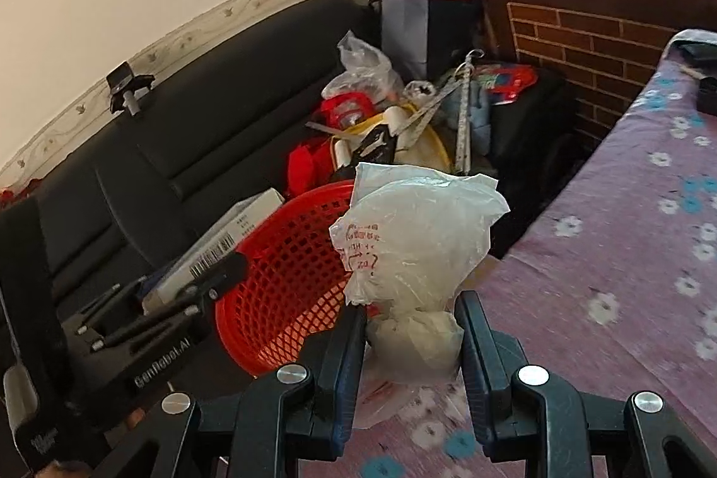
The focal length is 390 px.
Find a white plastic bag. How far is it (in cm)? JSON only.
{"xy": [367, 73], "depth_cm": 98.4}
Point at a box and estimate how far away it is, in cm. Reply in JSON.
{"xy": [255, 210], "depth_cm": 24.0}
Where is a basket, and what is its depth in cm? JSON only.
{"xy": [289, 295], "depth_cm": 39.0}
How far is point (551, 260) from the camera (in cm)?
28.5
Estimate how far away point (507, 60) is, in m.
1.180
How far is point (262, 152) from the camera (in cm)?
104.9
